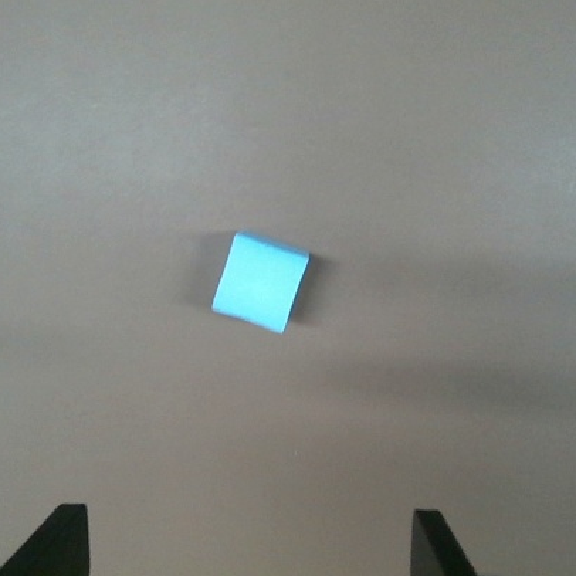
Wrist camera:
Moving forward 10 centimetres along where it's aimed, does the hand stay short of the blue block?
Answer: Yes
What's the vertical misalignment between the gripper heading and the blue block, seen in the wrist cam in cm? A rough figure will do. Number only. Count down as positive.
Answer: -9
